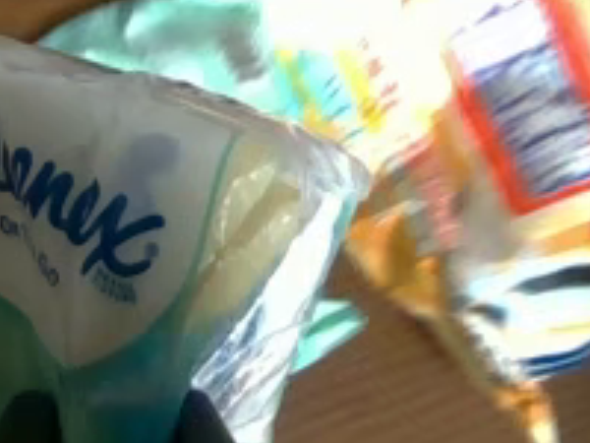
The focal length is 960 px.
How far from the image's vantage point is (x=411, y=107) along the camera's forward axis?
11.57 inches

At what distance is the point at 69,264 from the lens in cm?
9.1

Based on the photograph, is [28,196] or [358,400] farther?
[358,400]

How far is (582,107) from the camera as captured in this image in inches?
11.47

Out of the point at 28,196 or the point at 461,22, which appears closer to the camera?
the point at 28,196

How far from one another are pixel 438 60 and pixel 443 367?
104 millimetres

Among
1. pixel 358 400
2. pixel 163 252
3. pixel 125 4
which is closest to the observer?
pixel 163 252

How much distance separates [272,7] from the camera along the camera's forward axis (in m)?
0.284

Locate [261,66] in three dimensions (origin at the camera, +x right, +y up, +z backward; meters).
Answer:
(-0.010, 0.045, -0.281)

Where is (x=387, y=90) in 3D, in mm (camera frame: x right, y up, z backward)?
(26, 39, -292)

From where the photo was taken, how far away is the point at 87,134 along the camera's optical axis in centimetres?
8.9

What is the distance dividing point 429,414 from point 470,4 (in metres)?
0.132

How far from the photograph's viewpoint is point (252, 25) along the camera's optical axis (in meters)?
0.282

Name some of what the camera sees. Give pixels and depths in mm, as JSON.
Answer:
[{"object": "tissue pack", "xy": [60, 258], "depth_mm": 91}]

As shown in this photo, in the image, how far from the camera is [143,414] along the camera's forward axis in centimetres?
8.8

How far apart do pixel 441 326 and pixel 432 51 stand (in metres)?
0.080

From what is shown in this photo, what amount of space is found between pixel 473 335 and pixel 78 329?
0.211 m

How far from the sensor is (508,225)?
280mm
